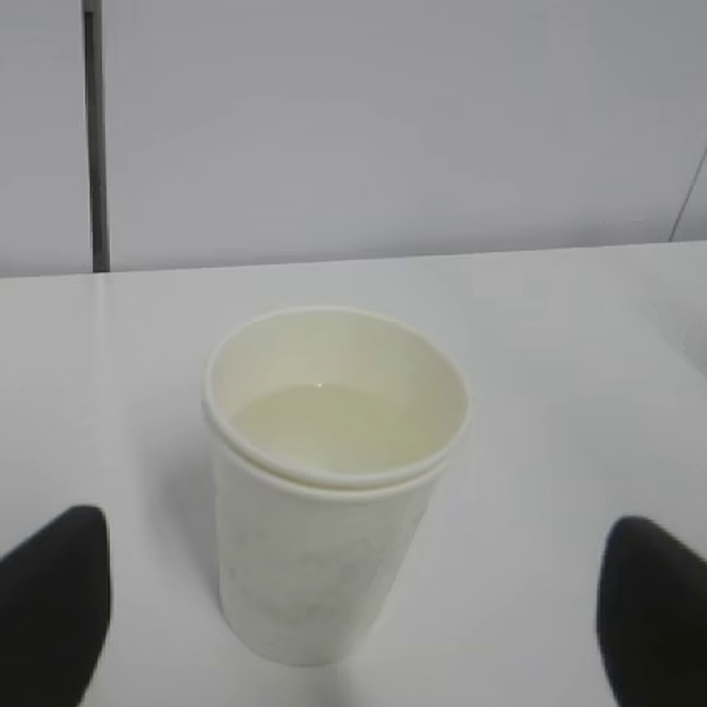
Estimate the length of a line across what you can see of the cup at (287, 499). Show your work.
True span: about 10.0 cm
Edges: (230, 625), (373, 315)
Apparent span = sqrt((373 - 230)^2 + (625 - 315)^2) = 341 px
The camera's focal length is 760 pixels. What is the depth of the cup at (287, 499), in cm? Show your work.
Depth = focal length * true span / apparent span = 760 * 10.0 / 341 = 22.3 cm
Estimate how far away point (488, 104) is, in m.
0.43
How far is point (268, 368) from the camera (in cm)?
22.1
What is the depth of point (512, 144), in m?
0.45
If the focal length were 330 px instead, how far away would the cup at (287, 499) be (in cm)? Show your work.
Depth = focal length * true span / apparent span = 330 * 10.0 / 341 = 9.7 cm
